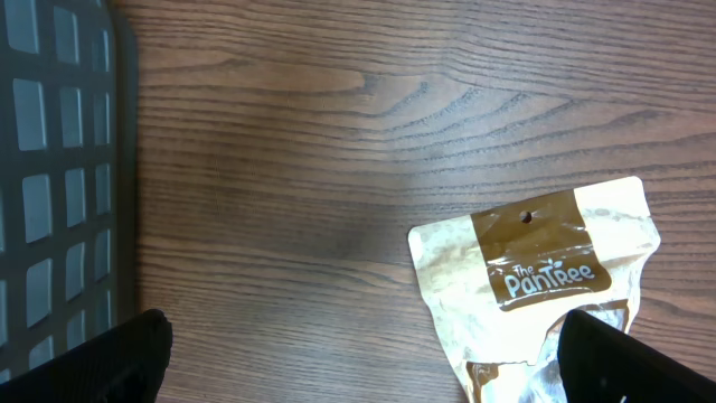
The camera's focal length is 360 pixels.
[request] Checking alignment with the dark grid: does the arm go left or right? Tell me briefly.
[reply] The dark grid? left.
[request] Say whether the tan Pantree snack pouch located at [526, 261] is less than 12 inches from the pincer tips. (yes/no)
[reply] yes
[request] For pointing straight at the dark grid, is the needed shift up or down in the camera frame? Tell me briefly.
[reply] Up, toward the dark grid.
